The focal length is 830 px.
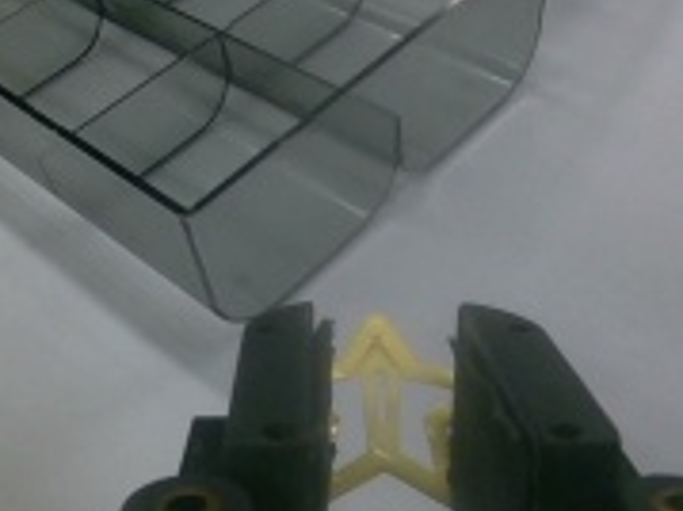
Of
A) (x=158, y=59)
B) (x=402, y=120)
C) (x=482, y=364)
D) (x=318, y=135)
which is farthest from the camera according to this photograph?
(x=158, y=59)

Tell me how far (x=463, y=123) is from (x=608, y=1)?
0.076 m

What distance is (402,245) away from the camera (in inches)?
7.87

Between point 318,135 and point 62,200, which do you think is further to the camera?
point 62,200

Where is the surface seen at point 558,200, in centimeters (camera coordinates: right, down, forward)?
(5.3, -1.3, 20.5)

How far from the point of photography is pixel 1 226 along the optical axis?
0.219m

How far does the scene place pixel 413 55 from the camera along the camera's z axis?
7.21 inches

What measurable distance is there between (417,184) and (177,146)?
0.067m

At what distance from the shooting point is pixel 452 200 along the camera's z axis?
209 millimetres

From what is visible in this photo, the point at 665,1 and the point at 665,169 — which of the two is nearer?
the point at 665,169

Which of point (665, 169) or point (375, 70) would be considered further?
point (665, 169)

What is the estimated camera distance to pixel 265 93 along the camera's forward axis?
0.224 metres

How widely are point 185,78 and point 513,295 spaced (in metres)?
0.110

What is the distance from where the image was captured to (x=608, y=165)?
0.693 feet

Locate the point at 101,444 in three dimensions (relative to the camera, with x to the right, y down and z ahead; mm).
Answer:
(-51, 40, 171)

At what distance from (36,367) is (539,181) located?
12.9 centimetres

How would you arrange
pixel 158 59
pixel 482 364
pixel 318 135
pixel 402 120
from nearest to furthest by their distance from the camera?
pixel 482 364
pixel 318 135
pixel 402 120
pixel 158 59

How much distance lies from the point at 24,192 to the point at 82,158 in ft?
0.217

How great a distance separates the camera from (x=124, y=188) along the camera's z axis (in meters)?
0.163

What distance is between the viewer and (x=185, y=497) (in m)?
0.068

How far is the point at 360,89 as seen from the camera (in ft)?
0.568

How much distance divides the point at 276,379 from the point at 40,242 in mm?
150

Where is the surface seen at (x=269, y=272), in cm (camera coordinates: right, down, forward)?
(-1.6, 0.4, 18.1)
